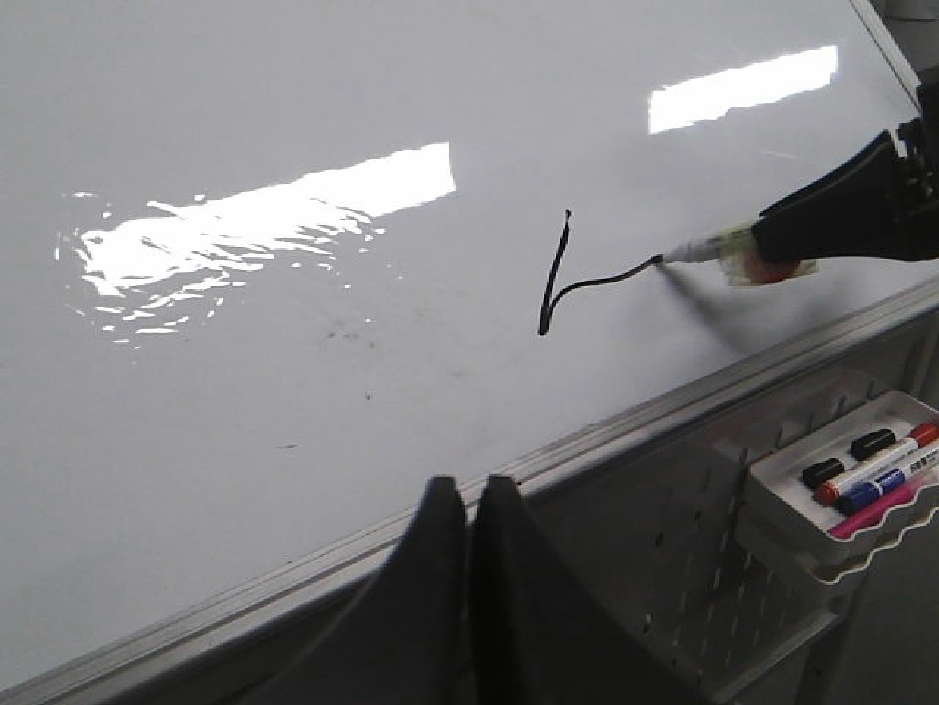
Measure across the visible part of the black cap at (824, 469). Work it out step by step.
Physical size ≈ 3.2 cm
Opposite edges: (804, 482), (838, 461)
Size in pixels = sqrt((838 - 804)^2 + (482 - 461)^2) = 40 px
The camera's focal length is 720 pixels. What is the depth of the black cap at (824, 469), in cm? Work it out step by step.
Distance from the camera = focal length * physical size / size in pixels = 720 * 3.2 / 40 = 57.6 cm
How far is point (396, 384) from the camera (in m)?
0.34
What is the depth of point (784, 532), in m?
0.54
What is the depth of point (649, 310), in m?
0.40
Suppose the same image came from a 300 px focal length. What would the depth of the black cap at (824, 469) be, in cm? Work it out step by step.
Distance from the camera = focal length * physical size / size in pixels = 300 * 3.2 / 40 = 24.0 cm
